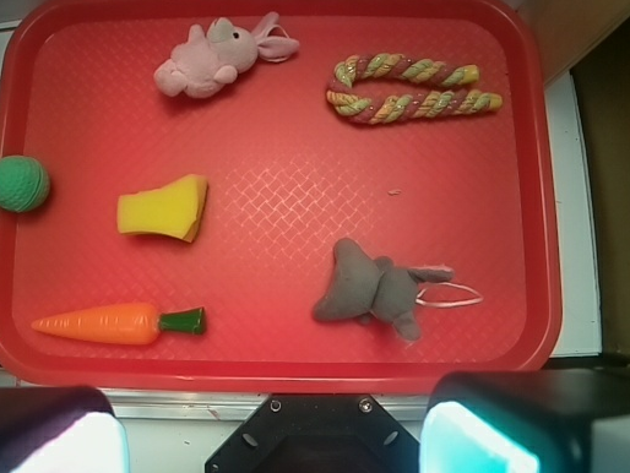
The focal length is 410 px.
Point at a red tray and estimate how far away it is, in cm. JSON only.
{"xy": [302, 179], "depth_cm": 29.8}
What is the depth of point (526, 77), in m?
0.281
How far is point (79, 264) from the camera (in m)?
0.308
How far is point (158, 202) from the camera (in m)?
0.270
